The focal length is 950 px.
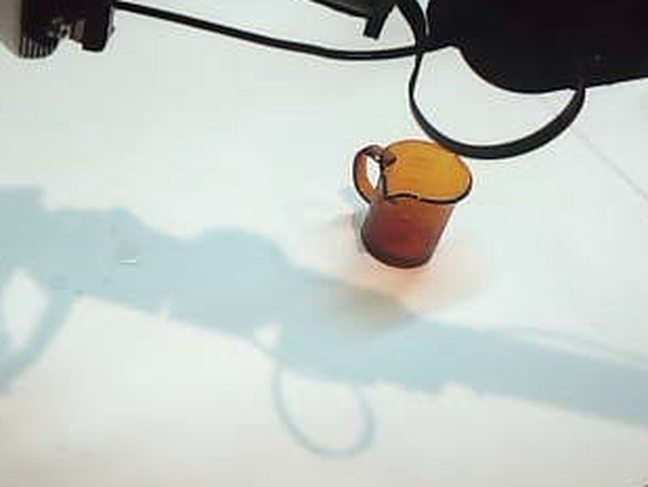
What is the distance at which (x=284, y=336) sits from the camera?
1.820ft

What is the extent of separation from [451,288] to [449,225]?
59 mm

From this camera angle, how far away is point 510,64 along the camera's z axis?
376 millimetres

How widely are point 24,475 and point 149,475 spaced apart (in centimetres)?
6.2

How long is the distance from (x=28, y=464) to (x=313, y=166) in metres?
0.300

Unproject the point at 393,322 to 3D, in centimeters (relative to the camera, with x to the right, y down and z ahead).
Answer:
(4.2, 4.8, 58.3)

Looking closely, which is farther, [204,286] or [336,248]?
[336,248]

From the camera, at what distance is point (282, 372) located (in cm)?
53.7

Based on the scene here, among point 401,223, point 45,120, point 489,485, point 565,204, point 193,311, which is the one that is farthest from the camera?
point 565,204

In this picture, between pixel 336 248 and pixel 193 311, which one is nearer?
pixel 193 311

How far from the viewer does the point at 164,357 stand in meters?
0.525

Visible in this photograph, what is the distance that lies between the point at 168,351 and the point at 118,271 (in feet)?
0.216

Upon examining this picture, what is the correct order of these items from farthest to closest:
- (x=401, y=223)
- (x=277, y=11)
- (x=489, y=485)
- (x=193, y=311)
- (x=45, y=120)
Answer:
(x=277, y=11) → (x=45, y=120) → (x=401, y=223) → (x=193, y=311) → (x=489, y=485)

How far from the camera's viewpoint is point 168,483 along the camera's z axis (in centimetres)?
47.0

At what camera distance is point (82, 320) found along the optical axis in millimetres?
530

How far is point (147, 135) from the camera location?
654 mm

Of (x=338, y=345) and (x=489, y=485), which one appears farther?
(x=338, y=345)

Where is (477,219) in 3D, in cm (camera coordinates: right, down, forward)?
(10.5, -1.6, 66.7)

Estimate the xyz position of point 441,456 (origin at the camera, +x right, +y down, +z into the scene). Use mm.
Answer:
(64, 117, 521)

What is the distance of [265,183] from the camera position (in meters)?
0.646

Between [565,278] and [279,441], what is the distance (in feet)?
0.806

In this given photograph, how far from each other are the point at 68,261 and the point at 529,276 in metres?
0.299

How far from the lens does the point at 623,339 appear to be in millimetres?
617
